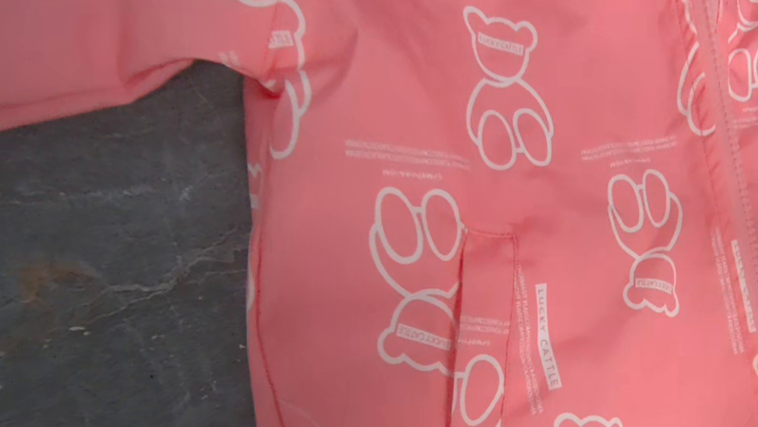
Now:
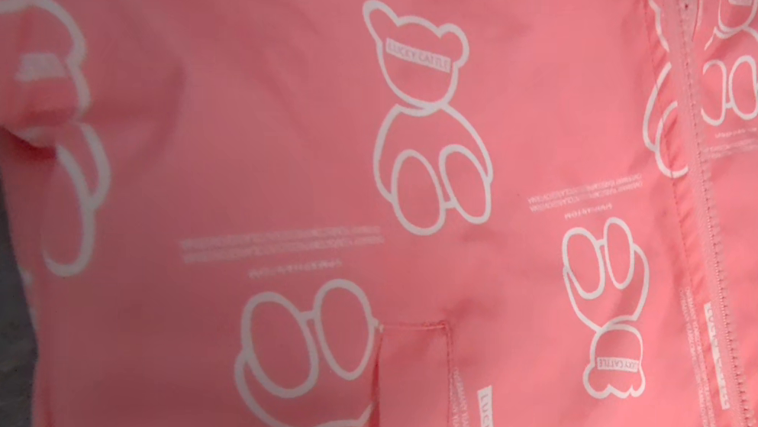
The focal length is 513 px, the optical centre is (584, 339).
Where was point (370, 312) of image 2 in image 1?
[459, 217]
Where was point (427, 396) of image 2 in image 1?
[498, 287]
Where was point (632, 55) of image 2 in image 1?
[665, 40]
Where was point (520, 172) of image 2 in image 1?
[573, 126]
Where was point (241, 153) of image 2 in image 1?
[380, 105]
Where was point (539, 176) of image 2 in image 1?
[588, 130]
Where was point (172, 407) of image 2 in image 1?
[327, 267]
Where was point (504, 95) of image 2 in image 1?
[562, 70]
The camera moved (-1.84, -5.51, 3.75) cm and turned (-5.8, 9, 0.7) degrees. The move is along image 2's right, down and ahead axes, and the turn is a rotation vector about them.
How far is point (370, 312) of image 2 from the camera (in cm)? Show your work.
Match in image 1: (459, 217)
Lens distortion: small, but non-square pixels can throw off triangulation
Estimated depth ≈ 14.8 cm
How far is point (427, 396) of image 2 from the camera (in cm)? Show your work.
Match in image 1: (498, 287)
Lens distortion: small
With the camera's turn undone = (498, 287) rotated by (5.8, -9, -0.7) degrees = (409, 232)
Parallax in y = 232 - 396 = -164 px
Pixels from centre = 232 - 339 = -107 px
Depth = (focal length × move down - pixels from centre × move ahead) / parallax = (513 × (-5.51) - (-107) × 3.75) / (-164) = (-2826.63 - (-401.25)) / (-164) = -2425.38 / (-164) = 14.8 cm
